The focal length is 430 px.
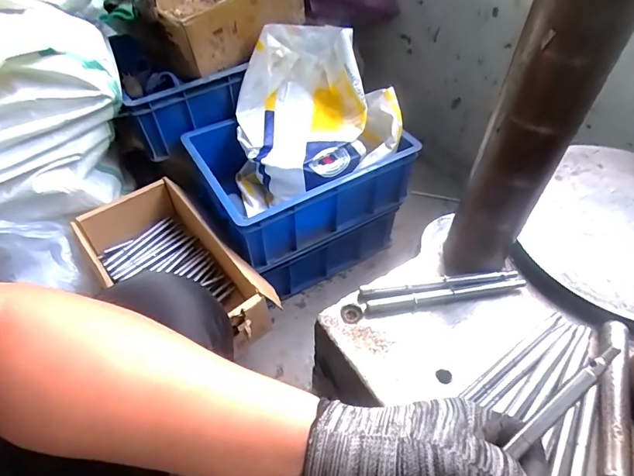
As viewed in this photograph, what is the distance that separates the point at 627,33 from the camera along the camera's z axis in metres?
0.269

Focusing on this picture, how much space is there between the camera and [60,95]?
0.708m

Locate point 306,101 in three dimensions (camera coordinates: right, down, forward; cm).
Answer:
(-2.2, -29.2, 92.4)

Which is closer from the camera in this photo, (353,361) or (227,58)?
(353,361)

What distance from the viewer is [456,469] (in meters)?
0.225

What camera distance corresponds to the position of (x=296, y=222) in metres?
0.788

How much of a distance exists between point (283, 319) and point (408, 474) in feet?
2.291

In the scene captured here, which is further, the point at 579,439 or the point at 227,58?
the point at 227,58

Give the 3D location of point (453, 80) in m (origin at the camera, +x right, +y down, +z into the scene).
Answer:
(0.348, -0.404, 1.107)

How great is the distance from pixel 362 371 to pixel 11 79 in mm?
702

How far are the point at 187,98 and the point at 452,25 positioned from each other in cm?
65.9

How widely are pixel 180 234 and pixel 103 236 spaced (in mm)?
145

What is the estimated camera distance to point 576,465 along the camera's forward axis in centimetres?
33.5

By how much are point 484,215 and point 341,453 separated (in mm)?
256

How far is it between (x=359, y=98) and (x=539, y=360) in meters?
0.630

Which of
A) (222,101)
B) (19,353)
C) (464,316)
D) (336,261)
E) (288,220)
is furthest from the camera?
(336,261)

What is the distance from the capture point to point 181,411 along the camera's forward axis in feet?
0.885

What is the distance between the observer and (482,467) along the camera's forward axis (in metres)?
0.224

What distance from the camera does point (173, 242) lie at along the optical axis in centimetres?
90.4

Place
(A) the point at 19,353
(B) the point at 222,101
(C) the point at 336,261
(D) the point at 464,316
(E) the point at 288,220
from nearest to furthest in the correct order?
(A) the point at 19,353
(D) the point at 464,316
(E) the point at 288,220
(B) the point at 222,101
(C) the point at 336,261

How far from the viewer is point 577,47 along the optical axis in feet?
0.894

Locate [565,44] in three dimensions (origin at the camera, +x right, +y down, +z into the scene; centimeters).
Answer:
(15.6, -12.2, 27.2)
